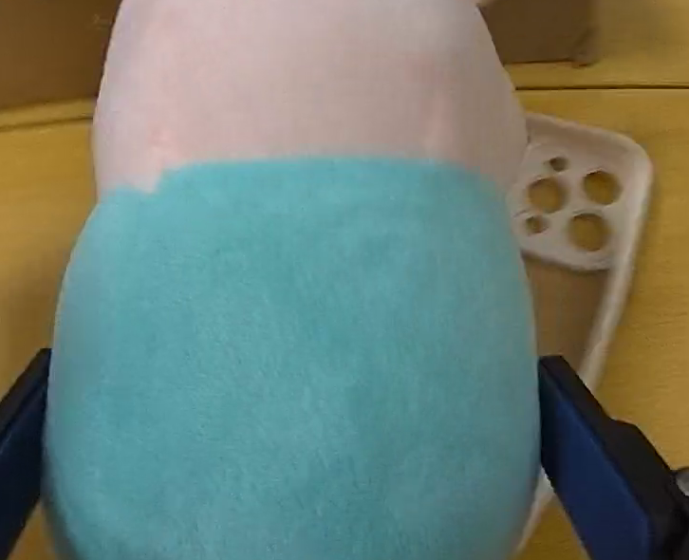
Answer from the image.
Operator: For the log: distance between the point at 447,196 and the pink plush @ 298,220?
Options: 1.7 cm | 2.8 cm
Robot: 2.8 cm
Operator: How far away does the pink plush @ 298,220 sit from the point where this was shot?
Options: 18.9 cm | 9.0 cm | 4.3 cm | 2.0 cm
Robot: 9.0 cm
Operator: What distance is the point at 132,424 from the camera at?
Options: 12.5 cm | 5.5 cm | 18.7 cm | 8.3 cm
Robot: 8.3 cm
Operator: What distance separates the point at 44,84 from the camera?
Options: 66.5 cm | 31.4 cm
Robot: 31.4 cm
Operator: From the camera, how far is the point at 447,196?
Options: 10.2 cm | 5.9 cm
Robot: 10.2 cm
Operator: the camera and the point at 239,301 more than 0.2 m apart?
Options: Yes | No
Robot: No
